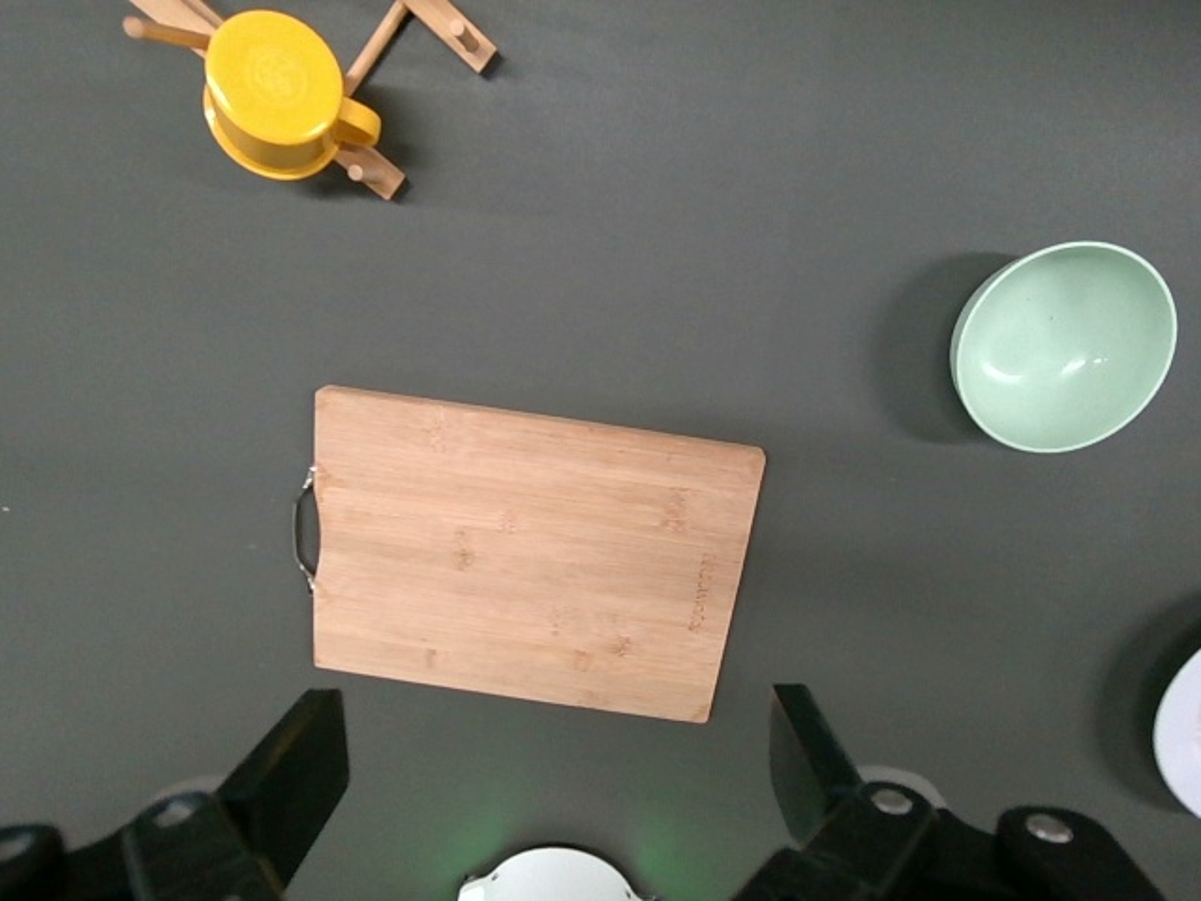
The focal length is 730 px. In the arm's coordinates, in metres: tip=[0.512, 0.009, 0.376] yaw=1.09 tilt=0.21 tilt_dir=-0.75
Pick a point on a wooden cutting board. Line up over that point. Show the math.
Wooden cutting board: pixel (518, 554)
Going straight down, the gripper lands at: (619, 395)
Gap right in the image ≈ -0.079 m
Gap up in the image ≈ -0.120 m
Image right, in the arm's axes = (cos(yaw), sin(yaw)) = (cos(1.09), sin(1.09)) = (0.462, 0.887)
Image up, in the arm's axes = (-sin(yaw), cos(yaw)) = (-0.887, 0.462)
Move = gap right × image right + gap up × image up = -0.079 × (0.462, 0.887) + (-0.120) × (-0.887, 0.462) = (0.070, -0.126) m
Goal = tip + move = (0.512, 0.009) + (0.070, -0.126) = (0.582, -0.117) m
Distance to move = √(0.070² + (-0.126)²) = 0.144 m
Lined up before moving (within 0.02 m)? 0.144 ≥ 0.02, so no
